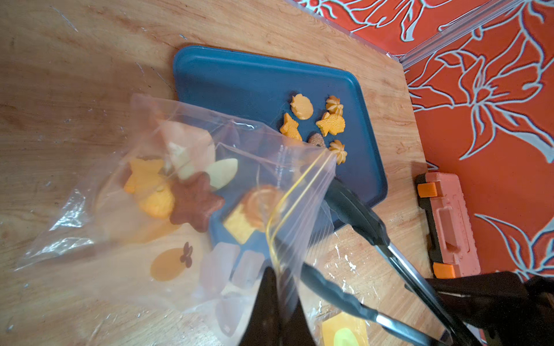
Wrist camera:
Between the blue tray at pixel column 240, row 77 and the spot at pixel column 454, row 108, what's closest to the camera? blue tray at pixel column 240, row 77
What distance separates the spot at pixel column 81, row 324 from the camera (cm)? 15.0
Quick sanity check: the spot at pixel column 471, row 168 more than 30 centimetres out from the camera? Yes.
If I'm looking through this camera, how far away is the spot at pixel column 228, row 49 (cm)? 27.4
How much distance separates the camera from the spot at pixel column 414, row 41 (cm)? 62.5
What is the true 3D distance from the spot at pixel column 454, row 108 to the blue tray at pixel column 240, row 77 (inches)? 27.9
